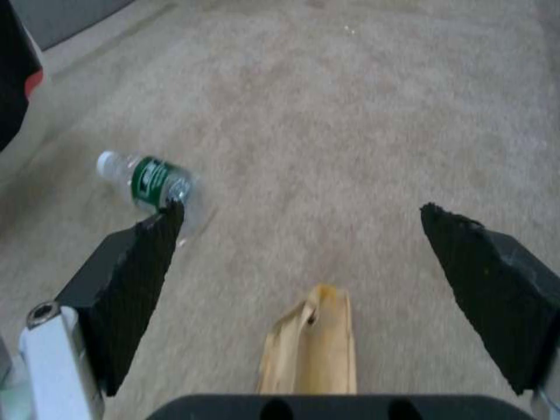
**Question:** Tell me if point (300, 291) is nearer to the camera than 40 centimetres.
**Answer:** yes

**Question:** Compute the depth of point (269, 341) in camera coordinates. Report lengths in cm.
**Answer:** About 28.8 centimetres from the camera.

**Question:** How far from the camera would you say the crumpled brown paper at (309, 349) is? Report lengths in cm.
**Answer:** I'd estimate 23.2 centimetres.

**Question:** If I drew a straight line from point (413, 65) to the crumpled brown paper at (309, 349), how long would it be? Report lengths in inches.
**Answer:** Straight line: 21.6 inches.

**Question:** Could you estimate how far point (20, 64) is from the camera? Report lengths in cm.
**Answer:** I'd estimate 29.9 centimetres.

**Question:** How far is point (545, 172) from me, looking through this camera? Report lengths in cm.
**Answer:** About 41.1 centimetres.

